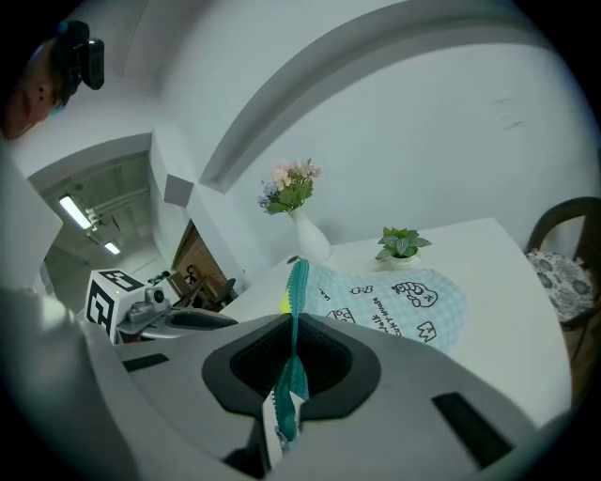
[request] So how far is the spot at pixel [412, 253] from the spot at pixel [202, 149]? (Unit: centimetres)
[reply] My estimate is 107.7 cm.
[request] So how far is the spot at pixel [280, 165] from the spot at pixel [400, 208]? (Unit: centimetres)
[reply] My estimate is 49.2 cm.
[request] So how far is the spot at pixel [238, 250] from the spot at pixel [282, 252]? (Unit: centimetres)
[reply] My estimate is 31.1 cm.
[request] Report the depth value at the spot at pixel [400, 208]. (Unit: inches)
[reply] The depth is 19.4 in.
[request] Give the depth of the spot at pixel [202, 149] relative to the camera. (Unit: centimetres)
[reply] Roughly 67.8 cm.
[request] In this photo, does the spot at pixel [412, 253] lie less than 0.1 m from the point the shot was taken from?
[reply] no
